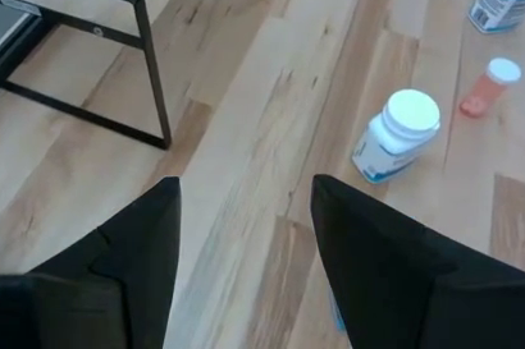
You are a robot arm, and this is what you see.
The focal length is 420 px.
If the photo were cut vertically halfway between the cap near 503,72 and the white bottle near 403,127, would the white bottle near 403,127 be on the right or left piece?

left

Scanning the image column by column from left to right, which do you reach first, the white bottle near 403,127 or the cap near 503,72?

the white bottle

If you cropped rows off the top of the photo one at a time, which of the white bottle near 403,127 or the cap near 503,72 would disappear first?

the cap

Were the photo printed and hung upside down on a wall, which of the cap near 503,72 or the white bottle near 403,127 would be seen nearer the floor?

the cap

